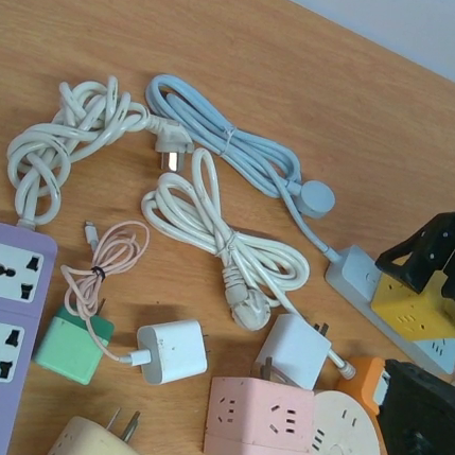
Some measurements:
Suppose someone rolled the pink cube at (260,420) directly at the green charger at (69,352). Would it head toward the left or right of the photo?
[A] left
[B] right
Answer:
A
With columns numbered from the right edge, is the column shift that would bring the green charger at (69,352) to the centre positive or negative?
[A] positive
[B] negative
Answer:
B
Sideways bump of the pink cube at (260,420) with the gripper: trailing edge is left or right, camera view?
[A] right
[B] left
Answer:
B
